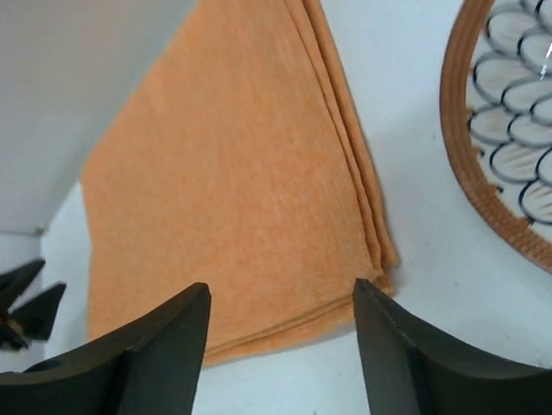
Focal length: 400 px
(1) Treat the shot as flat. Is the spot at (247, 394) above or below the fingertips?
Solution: below
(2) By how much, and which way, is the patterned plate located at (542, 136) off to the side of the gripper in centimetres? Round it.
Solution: 13 centimetres right
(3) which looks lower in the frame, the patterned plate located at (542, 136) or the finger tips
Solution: the finger tips
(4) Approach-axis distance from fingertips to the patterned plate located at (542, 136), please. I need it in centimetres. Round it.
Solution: 8 centimetres
